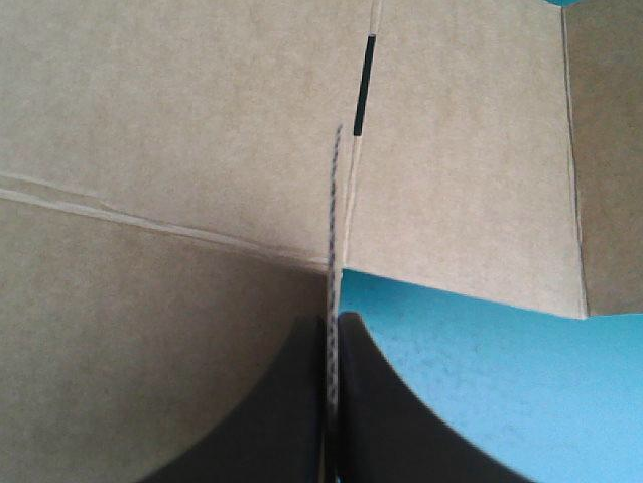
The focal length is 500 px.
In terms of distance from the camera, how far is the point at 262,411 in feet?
0.259

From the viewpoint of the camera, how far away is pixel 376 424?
7.5cm

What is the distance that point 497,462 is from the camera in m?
0.066

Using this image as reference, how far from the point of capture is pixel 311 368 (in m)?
0.093

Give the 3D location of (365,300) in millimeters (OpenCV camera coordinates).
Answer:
(23, 31, 258)

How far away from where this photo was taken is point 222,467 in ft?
0.208

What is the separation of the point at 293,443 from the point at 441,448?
0.020 m

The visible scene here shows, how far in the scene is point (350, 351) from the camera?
100 mm

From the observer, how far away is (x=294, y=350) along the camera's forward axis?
0.099 m

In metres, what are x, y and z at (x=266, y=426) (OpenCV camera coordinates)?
(-0.008, 0.027, 0.075)

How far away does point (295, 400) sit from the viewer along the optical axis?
3.24 inches

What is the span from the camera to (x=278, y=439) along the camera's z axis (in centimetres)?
7.1

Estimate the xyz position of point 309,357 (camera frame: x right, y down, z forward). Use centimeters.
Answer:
(-0.2, 2.2, 9.7)
